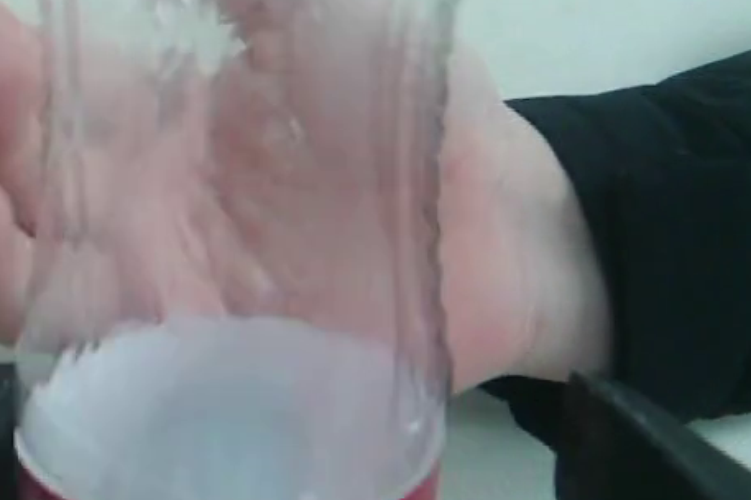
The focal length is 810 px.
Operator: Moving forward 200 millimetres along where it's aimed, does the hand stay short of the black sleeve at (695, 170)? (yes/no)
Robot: No
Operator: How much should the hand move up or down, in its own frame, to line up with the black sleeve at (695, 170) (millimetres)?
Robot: 14 millimetres up
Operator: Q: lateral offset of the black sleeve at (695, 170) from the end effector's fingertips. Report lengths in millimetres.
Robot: 92 millimetres to the right
